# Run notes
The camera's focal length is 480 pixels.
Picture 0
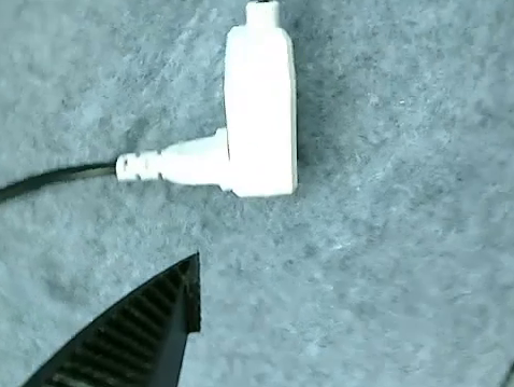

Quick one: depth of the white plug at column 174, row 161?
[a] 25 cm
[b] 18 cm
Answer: b
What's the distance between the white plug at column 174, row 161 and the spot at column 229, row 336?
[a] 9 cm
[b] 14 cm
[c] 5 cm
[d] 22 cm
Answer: a
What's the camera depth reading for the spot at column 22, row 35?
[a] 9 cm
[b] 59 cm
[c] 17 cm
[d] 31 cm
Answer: c
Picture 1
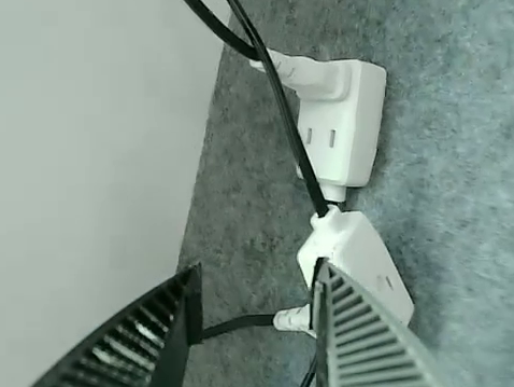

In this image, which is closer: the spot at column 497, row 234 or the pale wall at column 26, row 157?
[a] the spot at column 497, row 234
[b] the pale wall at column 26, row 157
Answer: a
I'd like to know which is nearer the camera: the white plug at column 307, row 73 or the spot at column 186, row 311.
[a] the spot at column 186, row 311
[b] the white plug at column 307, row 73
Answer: a
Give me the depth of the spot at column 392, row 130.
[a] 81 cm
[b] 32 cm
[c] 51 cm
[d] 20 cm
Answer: d
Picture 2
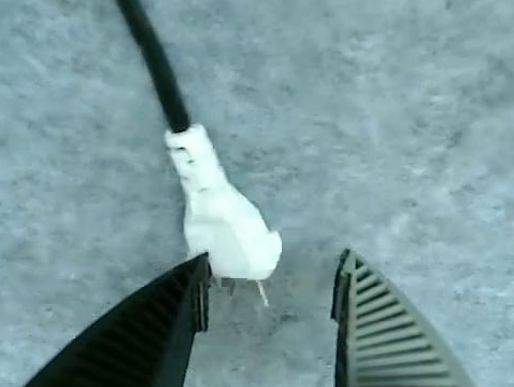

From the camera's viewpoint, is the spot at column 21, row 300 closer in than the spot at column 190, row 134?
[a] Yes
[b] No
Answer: b
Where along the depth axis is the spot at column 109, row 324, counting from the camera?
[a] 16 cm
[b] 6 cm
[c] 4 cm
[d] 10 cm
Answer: d
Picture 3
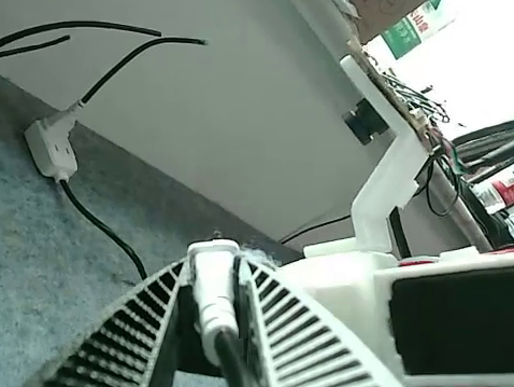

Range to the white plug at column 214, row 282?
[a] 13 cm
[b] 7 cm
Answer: a
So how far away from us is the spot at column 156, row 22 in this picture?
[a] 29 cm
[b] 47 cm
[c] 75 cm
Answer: b
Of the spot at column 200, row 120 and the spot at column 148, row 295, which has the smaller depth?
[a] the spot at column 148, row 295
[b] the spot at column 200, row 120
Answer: a
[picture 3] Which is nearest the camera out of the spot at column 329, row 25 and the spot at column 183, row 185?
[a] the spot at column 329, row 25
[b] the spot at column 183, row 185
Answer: a
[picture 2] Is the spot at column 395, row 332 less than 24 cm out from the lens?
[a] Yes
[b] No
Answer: a
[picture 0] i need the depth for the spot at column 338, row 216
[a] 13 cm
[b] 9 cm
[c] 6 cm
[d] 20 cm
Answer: d
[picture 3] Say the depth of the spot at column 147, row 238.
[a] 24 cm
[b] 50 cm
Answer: b
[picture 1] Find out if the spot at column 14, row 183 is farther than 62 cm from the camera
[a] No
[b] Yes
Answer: a
